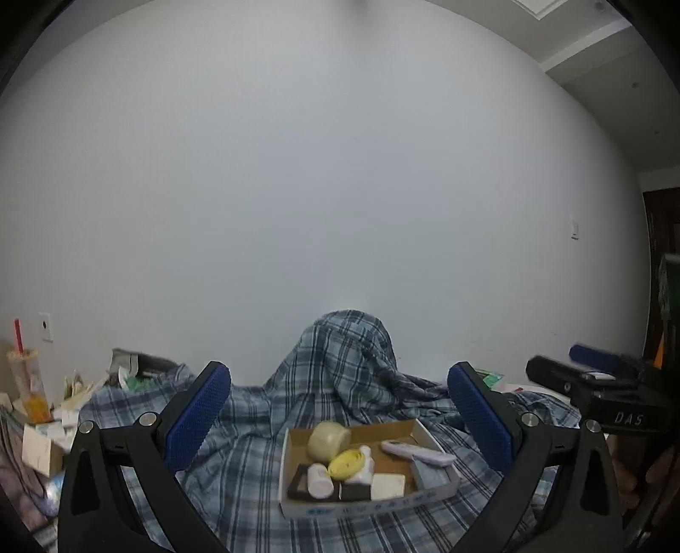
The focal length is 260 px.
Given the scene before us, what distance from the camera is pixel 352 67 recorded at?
575mm

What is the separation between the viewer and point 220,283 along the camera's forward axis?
55.8 cm

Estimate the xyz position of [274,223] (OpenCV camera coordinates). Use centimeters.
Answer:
(-15.0, -14.5, 57.5)

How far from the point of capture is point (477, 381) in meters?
0.088

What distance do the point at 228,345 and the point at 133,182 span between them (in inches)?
19.87

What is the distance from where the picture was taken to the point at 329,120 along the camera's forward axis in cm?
58.0

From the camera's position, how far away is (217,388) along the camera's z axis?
9.5cm

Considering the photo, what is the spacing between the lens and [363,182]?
2.001ft

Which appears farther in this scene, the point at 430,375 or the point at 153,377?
the point at 430,375

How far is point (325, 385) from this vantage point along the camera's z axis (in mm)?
466

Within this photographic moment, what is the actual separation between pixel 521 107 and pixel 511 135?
0.819ft

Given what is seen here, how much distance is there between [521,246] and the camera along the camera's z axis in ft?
2.397

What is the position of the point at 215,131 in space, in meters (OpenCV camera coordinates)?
(-0.317, -0.397, 0.524)

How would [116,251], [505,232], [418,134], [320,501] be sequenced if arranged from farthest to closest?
[505,232]
[418,134]
[116,251]
[320,501]

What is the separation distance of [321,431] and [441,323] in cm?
46.2

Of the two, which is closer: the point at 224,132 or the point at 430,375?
the point at 224,132

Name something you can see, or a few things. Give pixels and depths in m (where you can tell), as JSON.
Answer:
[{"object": "shallow cardboard box", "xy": [365, 506], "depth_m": 0.236}, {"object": "red straw", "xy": [18, 335]}, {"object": "hump", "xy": [349, 353], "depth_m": 0.475}, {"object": "yellow lid", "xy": [349, 462], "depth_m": 0.313}, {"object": "cream round jar", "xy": [328, 436], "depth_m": 0.350}, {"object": "white pill bottle", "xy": [319, 480], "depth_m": 0.262}]

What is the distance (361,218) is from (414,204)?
0.498 ft
